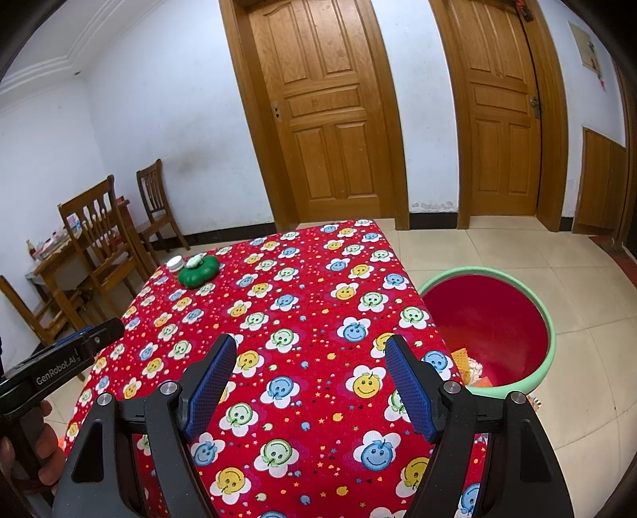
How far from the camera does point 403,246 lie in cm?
144.7

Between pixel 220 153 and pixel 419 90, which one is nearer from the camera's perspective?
pixel 419 90

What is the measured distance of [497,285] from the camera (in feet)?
1.095

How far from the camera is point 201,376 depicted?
0.255ft

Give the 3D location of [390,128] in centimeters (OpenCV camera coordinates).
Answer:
(46.2, -85.9, 123.9)

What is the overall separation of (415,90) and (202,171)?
5.390ft

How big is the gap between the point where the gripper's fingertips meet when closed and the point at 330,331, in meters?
0.163

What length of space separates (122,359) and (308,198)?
1768 mm

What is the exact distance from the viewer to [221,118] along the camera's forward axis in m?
1.427

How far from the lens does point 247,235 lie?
1.993 meters

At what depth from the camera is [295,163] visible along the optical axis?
174.4cm

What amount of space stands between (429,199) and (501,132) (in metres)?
0.842

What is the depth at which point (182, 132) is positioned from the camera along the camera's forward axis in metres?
1.534

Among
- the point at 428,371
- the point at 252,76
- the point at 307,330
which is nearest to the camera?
the point at 428,371

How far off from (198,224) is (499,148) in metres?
2.575

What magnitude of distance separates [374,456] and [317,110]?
1.829 meters

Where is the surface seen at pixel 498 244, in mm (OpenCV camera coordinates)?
(1189, -177, 1244)

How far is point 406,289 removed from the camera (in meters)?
0.316

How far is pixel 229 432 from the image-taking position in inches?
7.64

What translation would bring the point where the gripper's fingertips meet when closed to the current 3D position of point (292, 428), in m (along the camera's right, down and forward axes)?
(-0.020, 0.107, 0.064)

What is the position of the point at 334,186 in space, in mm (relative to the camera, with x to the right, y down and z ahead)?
(159, -649, 1776)

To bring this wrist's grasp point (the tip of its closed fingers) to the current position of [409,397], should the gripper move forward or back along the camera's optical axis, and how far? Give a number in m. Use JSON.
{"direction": "back", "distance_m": 0.049}

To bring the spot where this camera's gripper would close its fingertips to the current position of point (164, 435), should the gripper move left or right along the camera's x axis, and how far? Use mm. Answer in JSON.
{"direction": "left", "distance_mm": 43}

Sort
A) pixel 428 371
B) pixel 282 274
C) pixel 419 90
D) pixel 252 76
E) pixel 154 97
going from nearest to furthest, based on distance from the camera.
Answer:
pixel 428 371
pixel 282 274
pixel 419 90
pixel 252 76
pixel 154 97

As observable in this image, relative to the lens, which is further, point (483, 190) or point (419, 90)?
point (483, 190)

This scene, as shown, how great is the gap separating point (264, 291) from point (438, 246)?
1309 millimetres

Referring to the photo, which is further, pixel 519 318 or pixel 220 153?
pixel 220 153
